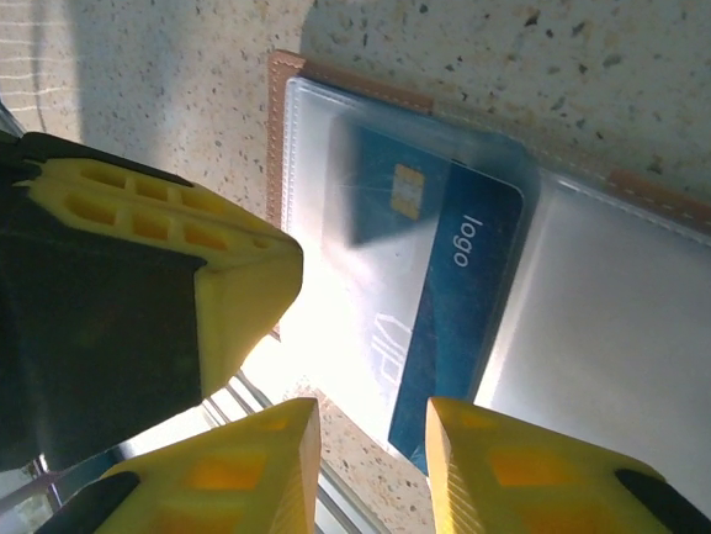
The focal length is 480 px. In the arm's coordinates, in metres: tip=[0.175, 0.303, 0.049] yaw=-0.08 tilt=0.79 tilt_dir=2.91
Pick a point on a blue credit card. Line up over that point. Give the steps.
Blue credit card: pixel (450, 275)
Spot straight below the gripper: (464, 358)
Offset right in the picture ≈ -0.005 m
Offset up in the picture ≈ 0.020 m
Picture right, in the arm's axes = (cos(yaw), sin(yaw)) = (cos(-0.08), sin(-0.08)) = (0.997, -0.080)
Picture up, in the arm's axes = (-sin(yaw), cos(yaw)) = (0.080, 0.997)
Move = offset right × picture right + offset up × picture up = -0.005 × (0.997, -0.080) + 0.020 × (0.080, 0.997) = (-0.003, 0.020) m
New position = tip + move = (0.175, 0.303) + (-0.003, 0.020) = (0.172, 0.323) m
Length of the move = √((-0.003)² + 0.020²) = 0.02022 m
Lined up to begin with (within 0.02 m)? 0.02022 ≥ 0.02, so no
